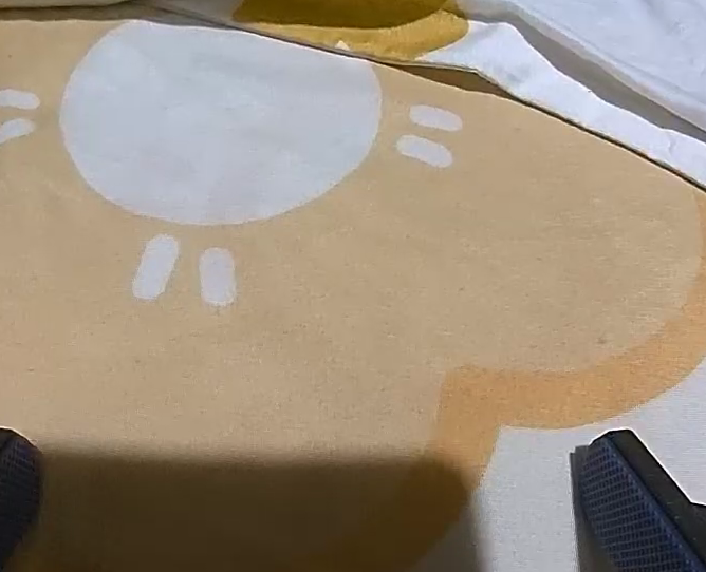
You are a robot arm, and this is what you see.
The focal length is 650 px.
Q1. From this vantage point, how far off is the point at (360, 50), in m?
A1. 0.174m

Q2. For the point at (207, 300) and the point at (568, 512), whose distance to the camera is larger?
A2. the point at (207, 300)

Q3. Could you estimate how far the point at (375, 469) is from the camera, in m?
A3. 0.115m

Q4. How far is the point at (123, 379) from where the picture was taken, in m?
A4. 0.120m

